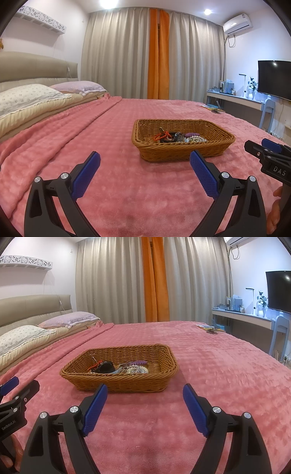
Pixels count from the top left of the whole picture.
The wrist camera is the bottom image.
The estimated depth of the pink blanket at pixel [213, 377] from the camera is 29 centimetres.
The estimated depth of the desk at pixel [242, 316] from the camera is 105 centimetres.
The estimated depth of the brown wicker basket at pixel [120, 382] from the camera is 24 centimetres.
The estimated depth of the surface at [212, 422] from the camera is 6 centimetres.
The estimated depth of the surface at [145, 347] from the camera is 38 centimetres.
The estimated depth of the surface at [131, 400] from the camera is 24 centimetres.
